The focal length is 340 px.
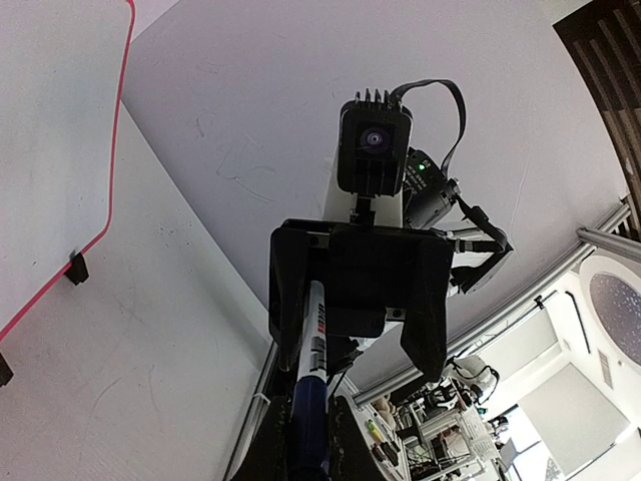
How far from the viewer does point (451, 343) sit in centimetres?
74.7

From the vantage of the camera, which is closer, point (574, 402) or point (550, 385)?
point (574, 402)

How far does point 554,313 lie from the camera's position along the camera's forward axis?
390.6cm

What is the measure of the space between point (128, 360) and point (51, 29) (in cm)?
33.1

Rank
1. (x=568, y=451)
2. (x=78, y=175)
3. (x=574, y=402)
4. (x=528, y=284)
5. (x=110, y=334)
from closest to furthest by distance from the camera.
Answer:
(x=78, y=175), (x=110, y=334), (x=528, y=284), (x=568, y=451), (x=574, y=402)

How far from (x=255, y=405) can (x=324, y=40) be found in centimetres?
70.2

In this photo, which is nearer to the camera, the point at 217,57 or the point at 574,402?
the point at 217,57

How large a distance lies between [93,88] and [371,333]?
33.0cm

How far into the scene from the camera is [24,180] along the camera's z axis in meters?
0.20

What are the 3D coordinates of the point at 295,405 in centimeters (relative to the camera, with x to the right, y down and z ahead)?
(-0.5, 5.0, 9.1)

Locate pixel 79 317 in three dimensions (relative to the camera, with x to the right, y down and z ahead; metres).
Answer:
(-0.245, 0.087, 0.295)

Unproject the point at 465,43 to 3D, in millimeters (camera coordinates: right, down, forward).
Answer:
(339, -423, 622)

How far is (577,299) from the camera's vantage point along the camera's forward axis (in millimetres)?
3325

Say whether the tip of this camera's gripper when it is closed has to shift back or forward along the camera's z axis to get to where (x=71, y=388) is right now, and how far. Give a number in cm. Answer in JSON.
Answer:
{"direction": "forward", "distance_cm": 14.4}

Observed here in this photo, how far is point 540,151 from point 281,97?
60.1cm

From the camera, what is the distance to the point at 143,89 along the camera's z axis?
693 millimetres

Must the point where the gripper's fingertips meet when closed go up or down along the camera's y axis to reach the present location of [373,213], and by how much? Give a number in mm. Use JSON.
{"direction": "up", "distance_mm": 68}

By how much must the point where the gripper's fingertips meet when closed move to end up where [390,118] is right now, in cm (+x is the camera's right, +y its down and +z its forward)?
(3.9, -11.1, 7.1)

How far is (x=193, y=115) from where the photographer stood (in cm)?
69.6

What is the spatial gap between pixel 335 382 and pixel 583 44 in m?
2.35

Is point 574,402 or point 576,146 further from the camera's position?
point 574,402

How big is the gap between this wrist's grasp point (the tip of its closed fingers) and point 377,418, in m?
0.88

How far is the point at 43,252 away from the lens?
24.2 cm

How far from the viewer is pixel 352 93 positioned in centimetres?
66.5

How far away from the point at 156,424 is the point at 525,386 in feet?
18.94

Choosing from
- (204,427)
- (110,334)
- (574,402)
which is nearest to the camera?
(110,334)

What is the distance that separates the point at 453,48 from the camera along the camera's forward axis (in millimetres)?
628
